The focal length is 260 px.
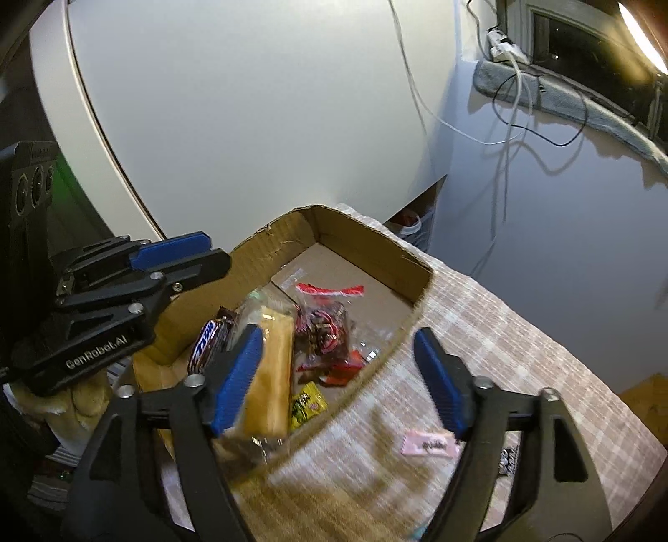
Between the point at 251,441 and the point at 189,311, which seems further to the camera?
the point at 189,311

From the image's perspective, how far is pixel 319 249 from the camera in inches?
12.25

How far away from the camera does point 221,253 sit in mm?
139

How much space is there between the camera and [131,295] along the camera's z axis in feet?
0.30

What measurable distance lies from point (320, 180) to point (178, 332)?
0.869 feet

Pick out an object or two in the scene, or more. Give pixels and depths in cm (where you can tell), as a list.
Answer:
- pink packet (428,444): 16.1 cm
- long yellow cake pack (272,367): 15.7 cm
- small yellow sachet (307,405): 19.2 cm
- red-topped clear packet (326,317)
- checked cloth (501,346): 20.4 cm
- cardboard box (368,246): 25.6 cm

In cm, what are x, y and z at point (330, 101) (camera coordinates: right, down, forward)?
(-0.7, -20.5, 27.8)

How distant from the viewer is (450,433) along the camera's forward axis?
16.4cm

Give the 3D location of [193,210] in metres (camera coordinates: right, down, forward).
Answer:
(-0.151, -0.057, 0.239)

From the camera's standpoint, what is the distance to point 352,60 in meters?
0.26

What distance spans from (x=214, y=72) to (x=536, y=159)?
587mm

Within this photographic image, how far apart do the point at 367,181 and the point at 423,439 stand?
379mm

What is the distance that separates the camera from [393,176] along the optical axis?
463 millimetres

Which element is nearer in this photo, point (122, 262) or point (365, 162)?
point (122, 262)

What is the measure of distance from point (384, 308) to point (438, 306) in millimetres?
57

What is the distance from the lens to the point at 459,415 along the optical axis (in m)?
0.06

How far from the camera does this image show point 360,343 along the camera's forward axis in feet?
0.75
